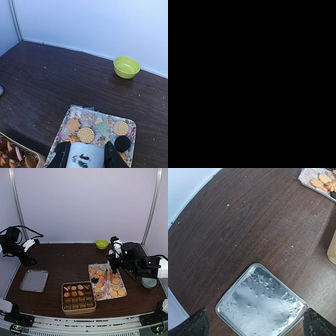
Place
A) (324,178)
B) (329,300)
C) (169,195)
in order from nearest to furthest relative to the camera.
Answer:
(329,300) → (324,178) → (169,195)

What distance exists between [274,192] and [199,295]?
39.7cm

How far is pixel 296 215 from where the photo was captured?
1.014ft

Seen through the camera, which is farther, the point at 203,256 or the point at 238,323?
the point at 203,256

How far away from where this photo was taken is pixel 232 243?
1.076ft

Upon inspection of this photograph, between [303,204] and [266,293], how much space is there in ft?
0.909

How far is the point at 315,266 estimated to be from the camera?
0.273 metres

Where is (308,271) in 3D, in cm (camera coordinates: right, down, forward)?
(14.3, 5.0, 27.4)

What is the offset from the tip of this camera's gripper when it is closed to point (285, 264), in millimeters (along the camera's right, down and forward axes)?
(80, -25, 198)

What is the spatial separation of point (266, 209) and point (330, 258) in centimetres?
22.4

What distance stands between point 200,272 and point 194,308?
0.119 m

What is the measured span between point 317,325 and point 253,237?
27.5 centimetres

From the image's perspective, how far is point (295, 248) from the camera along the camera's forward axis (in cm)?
29.2

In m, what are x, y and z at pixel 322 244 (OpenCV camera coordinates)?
(0.191, -0.021, 0.279)

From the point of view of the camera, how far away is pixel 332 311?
0.236m

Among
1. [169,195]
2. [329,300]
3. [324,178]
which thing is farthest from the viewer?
[169,195]

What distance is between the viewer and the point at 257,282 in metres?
0.291

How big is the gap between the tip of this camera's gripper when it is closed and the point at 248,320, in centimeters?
22.1

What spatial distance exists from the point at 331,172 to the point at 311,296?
444 millimetres

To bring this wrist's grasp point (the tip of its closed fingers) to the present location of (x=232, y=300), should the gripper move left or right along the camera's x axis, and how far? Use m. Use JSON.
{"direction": "left", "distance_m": 0.055}

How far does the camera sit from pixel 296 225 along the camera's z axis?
30.4 centimetres

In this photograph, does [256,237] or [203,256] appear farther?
[203,256]

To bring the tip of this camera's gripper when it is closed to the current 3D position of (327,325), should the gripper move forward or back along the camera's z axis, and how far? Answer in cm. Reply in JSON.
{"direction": "back", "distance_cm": 3.4}

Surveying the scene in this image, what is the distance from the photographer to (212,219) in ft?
1.181

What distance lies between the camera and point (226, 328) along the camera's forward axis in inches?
11.08

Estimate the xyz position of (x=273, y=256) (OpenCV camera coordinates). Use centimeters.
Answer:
(5.5, 1.1, 29.9)

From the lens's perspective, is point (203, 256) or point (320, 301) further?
point (203, 256)
